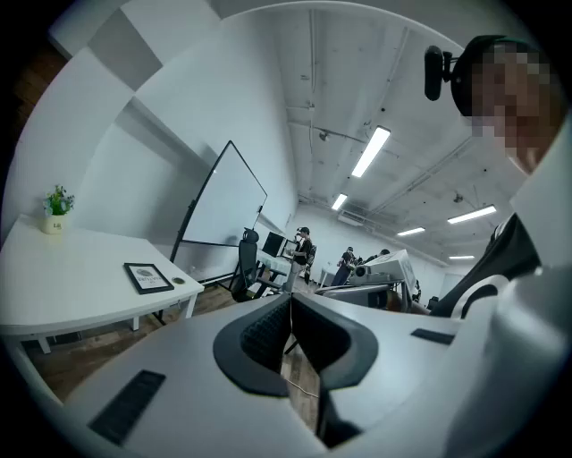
Q: what depth is the spot at pixel column 290, row 247 at
Say it as you would aloud.
A: three hundred fifty-two centimetres
Q: Is the spot at pixel column 248, row 232 less than 100 centimetres from the camera? Return a boolean.
A: false
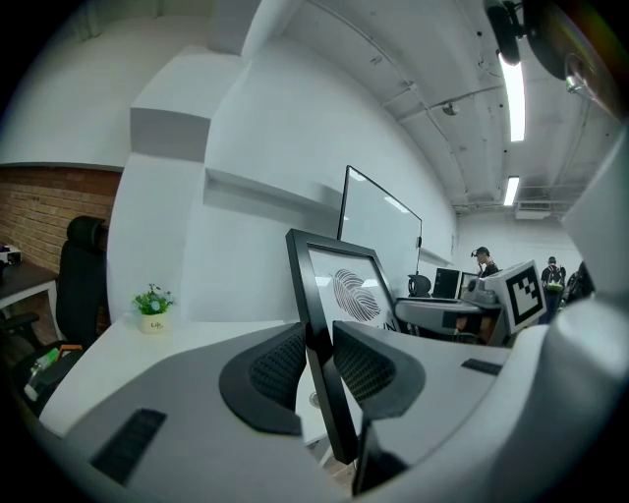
Q: what depth is the spot at pixel column 370, row 144 at
Say it as you would aloud.
A: one hundred eighteen centimetres
Q: Is the spot at pixel column 376, row 170 less than 300 centimetres from the camera? Return a boolean.
A: true
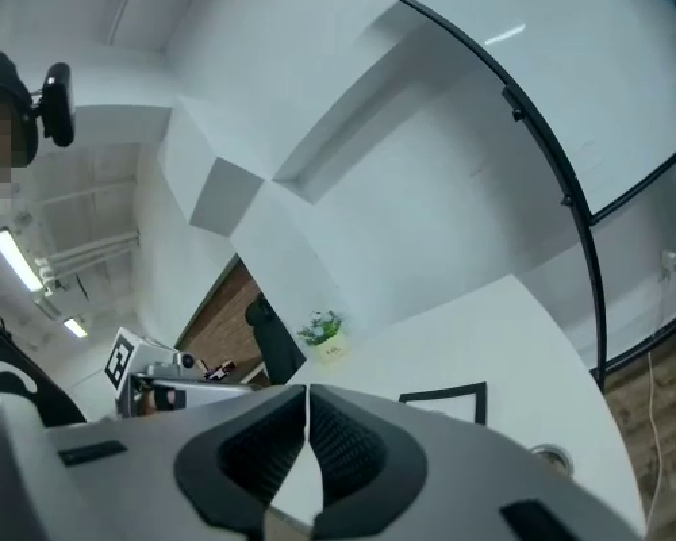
Q: what depth is the spot at pixel column 160, row 288 at
Say it as you would aloud.
A: one hundred ninety-one centimetres
Q: Is the spot at pixel column 208, row 187 less than 200 centimetres from the camera? Return a boolean.
A: true
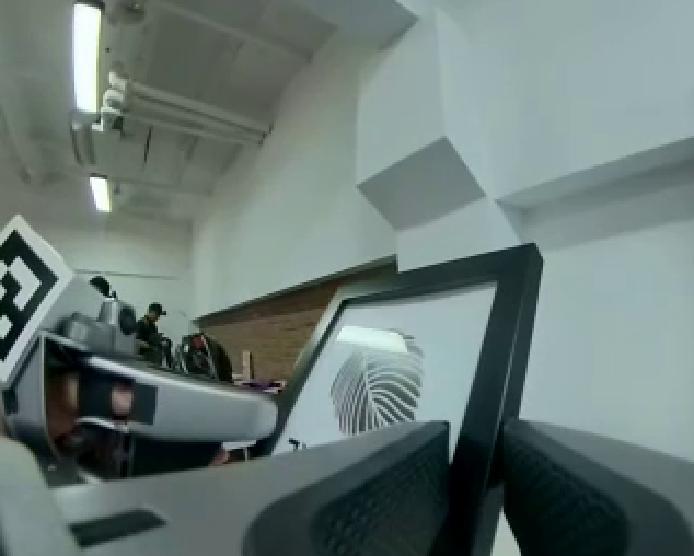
Q: what depth is the spot at pixel column 298, row 268 at
Say it as you would aloud.
A: one hundred ninety-nine centimetres
Q: Is the spot at pixel column 583, row 303 less than 40 centimetres from the camera? Return a boolean.
A: false
